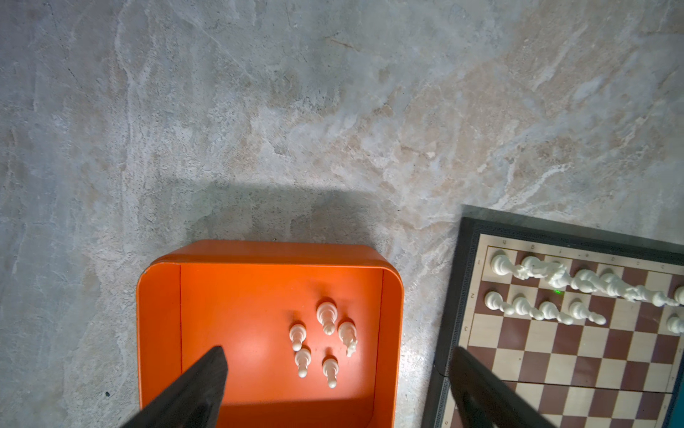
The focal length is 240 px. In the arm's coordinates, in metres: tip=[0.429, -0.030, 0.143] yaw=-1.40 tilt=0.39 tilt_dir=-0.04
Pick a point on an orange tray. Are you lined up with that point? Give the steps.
Orange tray: at (226, 293)
Going straight down, the gripper lands at: (323, 265)
Offset right in the picture ≈ -0.087 m
Offset up in the picture ≈ -0.021 m
Picture right, in the arm's axes = (cos(yaw), sin(yaw)) = (cos(-1.40), sin(-1.40)) = (0.170, -0.985)
Picture up, in the arm's axes = (-sin(yaw), cos(yaw)) = (0.985, 0.170)
Move = offset right × picture right + offset up × picture up = -0.087 × (0.170, -0.985) + (-0.021) × (0.985, 0.170) = (-0.035, 0.082) m
Target = tip + move = (0.429, -0.030) + (-0.035, 0.082) = (0.394, 0.052) m
Distance to move = √((-0.035)² + 0.082²) = 0.089 m
Lined up (within 0.02 m)? 0.089 ≥ 0.02, so no
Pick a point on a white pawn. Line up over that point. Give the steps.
White pawn: at (495, 302)
Going straight down, the gripper lands at: (323, 265)
Offset right in the picture ≈ 0.159 m
Offset up in the picture ≈ -0.032 m
Picture right, in the arm's axes = (cos(yaw), sin(yaw)) = (cos(-1.40), sin(-1.40)) = (0.170, -0.985)
Picture up, in the arm's axes = (-sin(yaw), cos(yaw)) = (0.985, 0.170)
Move = offset right × picture right + offset up × picture up = 0.159 × (0.170, -0.985) + (-0.032) × (0.985, 0.170) = (-0.004, -0.162) m
Target = tip + move = (0.429, -0.030) + (-0.004, -0.162) = (0.425, -0.192) m
Distance to move = √((-0.004)² + (-0.162)²) = 0.162 m
Already lined up (within 0.02 m)? 0.162 ≥ 0.02, so no
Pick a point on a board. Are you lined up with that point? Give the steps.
Board: at (595, 375)
Going straight down, the gripper lands at: (323, 265)
Offset right in the picture ≈ 0.288 m
Offset up in the picture ≈ -0.118 m
Picture right, in the arm's axes = (cos(yaw), sin(yaw)) = (cos(-1.40), sin(-1.40)) = (0.170, -0.985)
Picture up, in the arm's axes = (-sin(yaw), cos(yaw)) = (0.985, 0.170)
Move = offset right × picture right + offset up × picture up = 0.288 × (0.170, -0.985) + (-0.118) × (0.985, 0.170) = (-0.067, -0.304) m
Target = tip + move = (0.429, -0.030) + (-0.067, -0.304) = (0.362, -0.334) m
Distance to move = √((-0.067)² + (-0.304)²) = 0.311 m
Lined up (within 0.02 m)? 0.311 ≥ 0.02, so no
